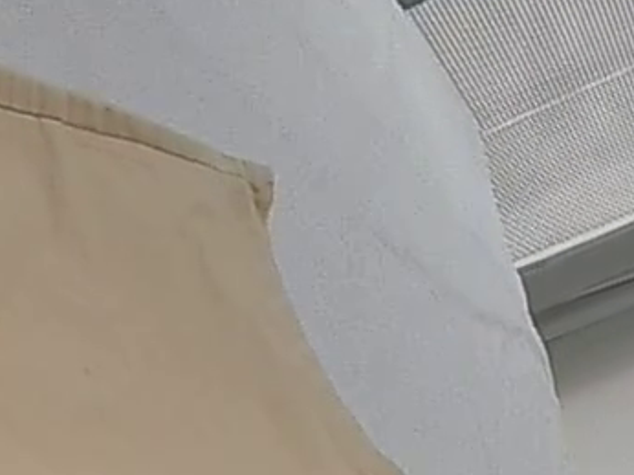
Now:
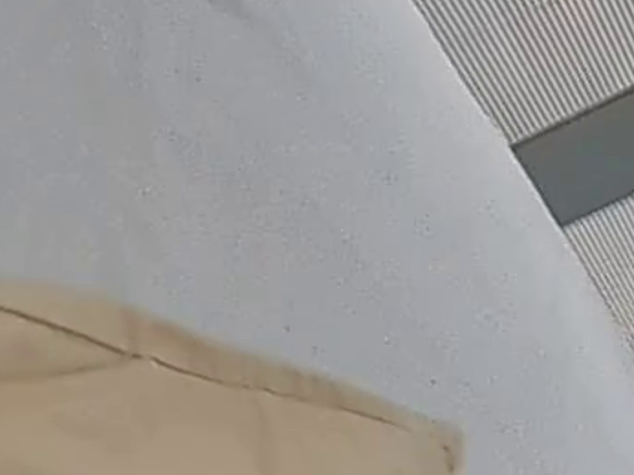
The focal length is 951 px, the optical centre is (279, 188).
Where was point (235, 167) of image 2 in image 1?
out of view
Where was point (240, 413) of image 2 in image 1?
[26, 139]
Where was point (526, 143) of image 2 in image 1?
out of view
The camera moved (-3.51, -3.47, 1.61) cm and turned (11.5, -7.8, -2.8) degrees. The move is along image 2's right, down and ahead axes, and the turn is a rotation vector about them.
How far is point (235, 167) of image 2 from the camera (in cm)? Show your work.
Same point in image 1: out of view, so can't triangulate
Depth ≈ 47.1 cm
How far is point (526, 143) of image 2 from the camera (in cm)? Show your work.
Same point in image 1: out of view, so can't triangulate
Depth ≈ 159.7 cm
